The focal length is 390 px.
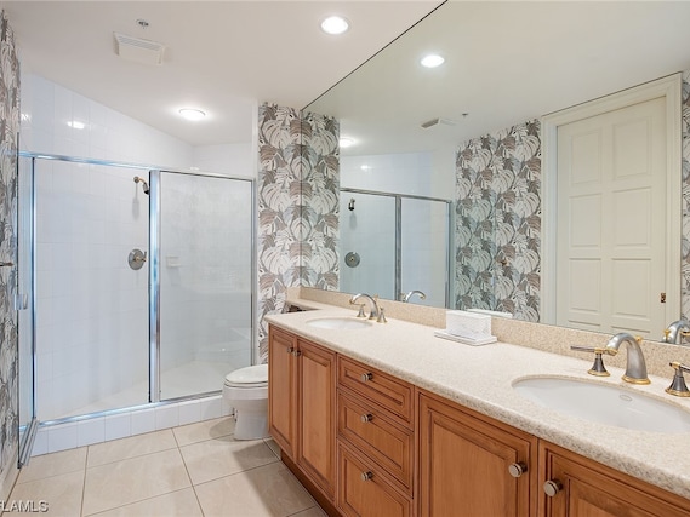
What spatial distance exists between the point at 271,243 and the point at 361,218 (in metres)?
0.80

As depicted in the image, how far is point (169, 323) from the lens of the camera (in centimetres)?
293

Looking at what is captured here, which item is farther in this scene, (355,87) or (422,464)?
(355,87)

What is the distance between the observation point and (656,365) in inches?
44.0

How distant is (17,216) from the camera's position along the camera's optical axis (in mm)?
2155

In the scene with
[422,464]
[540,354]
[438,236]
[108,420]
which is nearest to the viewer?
[422,464]

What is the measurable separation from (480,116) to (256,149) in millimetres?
1804

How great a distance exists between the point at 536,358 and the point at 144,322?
283cm

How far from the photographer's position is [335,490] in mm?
1541

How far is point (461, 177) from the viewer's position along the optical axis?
1.83 meters

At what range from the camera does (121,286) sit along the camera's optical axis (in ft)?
10.5

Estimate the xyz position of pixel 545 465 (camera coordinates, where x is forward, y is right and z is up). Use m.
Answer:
(0.82, 0.43, -0.44)

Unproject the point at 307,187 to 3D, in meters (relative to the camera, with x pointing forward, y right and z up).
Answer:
(3.07, -0.30, 0.57)

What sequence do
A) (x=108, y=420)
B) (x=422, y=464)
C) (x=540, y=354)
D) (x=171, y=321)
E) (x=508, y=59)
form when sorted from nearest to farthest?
(x=422, y=464) → (x=540, y=354) → (x=508, y=59) → (x=108, y=420) → (x=171, y=321)

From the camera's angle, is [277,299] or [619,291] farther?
[277,299]

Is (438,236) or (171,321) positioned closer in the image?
(438,236)

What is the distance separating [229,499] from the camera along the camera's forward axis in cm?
185

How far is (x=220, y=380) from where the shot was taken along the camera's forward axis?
9.88 ft

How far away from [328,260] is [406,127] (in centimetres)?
117

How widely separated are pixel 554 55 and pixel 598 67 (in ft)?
0.75

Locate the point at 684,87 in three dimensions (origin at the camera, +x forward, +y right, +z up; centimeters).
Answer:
(107, 96, 48)

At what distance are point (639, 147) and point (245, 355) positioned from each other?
9.05ft

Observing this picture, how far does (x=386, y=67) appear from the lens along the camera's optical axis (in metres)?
2.23
